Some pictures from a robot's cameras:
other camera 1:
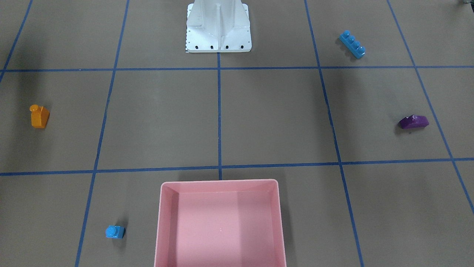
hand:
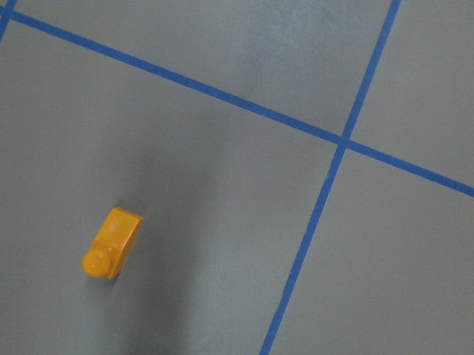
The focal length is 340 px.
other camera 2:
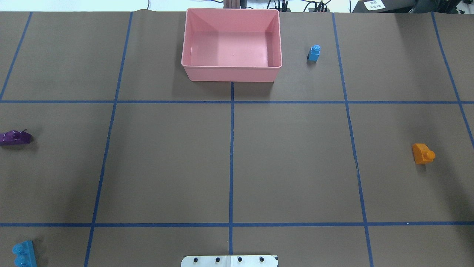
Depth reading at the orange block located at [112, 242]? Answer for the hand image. about 14.0 in
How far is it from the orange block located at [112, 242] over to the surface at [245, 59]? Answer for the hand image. about 9.8 in
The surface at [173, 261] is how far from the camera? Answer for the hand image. about 15.1 in
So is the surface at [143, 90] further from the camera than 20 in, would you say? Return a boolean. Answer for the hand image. false
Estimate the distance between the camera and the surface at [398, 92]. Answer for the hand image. about 15.6 in
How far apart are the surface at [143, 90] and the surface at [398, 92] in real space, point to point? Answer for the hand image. about 11.5 in
